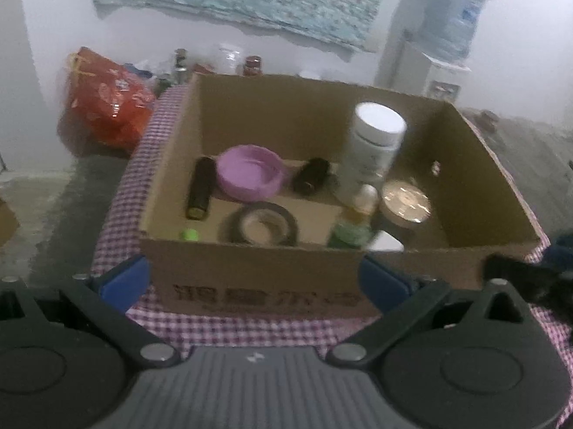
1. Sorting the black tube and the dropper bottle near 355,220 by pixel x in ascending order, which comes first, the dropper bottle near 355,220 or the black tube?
The black tube.
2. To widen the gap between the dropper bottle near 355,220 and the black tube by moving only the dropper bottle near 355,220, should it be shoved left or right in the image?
Right.
